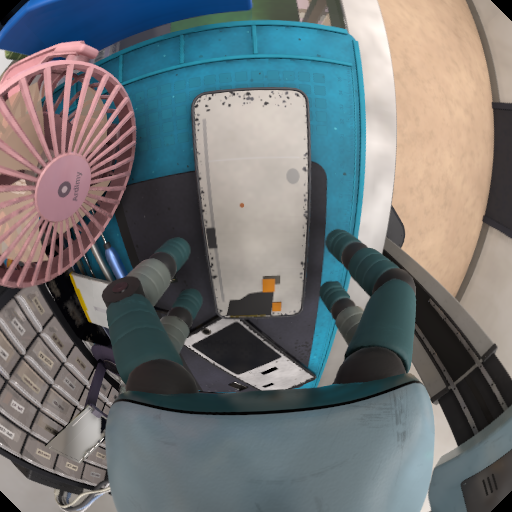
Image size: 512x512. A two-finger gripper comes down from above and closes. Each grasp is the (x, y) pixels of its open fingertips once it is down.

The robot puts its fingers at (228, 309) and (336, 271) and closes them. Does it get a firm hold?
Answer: No

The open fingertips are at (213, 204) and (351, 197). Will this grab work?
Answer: No

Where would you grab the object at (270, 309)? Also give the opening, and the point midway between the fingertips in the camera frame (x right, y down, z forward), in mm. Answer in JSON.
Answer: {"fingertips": [[186, 220], [323, 213]], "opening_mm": 90, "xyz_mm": [0, -26, 131]}

